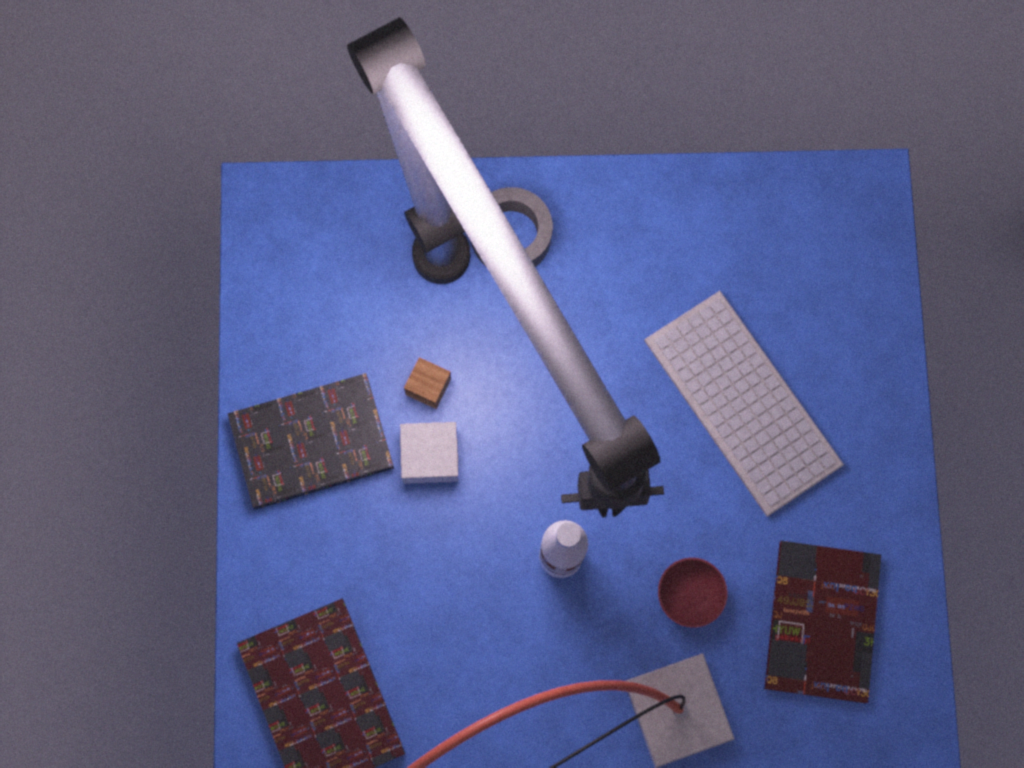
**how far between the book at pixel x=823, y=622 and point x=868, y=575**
9 centimetres

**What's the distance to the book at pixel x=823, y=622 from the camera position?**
223 centimetres

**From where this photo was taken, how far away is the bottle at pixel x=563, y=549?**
207 centimetres

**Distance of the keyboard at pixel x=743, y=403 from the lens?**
229 centimetres

